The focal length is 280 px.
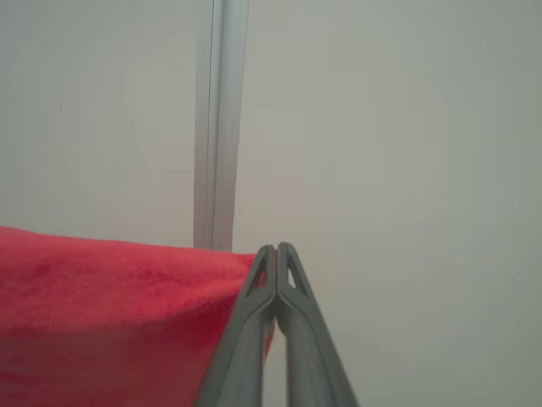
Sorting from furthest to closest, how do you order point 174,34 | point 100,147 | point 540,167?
point 100,147
point 174,34
point 540,167

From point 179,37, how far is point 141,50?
0.058 m

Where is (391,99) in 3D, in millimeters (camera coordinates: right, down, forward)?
(133, -115, 317)

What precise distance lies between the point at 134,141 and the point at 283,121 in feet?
0.727

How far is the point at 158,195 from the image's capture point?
414mm

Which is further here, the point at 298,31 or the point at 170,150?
the point at 170,150

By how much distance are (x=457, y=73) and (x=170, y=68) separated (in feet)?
1.128

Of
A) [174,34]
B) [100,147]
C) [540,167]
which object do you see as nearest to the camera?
[540,167]

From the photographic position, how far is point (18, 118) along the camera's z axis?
0.447 metres

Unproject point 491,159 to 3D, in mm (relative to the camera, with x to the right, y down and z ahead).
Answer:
(237, -48, 300)

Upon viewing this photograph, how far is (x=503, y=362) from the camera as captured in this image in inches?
12.51

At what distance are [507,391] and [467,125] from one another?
331 mm

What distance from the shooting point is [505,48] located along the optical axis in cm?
28.2

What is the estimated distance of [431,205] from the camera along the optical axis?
0.320 meters

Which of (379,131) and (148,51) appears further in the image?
(148,51)

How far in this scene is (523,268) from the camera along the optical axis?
0.995 feet

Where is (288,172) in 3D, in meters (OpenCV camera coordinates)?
(0.021, -0.039, 0.354)

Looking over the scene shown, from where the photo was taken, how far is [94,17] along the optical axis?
40.0 centimetres

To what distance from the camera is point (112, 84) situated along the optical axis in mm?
406

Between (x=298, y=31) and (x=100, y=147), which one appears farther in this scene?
(x=100, y=147)

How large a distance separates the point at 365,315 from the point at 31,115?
58.1 centimetres

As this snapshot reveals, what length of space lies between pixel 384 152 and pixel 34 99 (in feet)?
1.714

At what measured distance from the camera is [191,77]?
381 mm
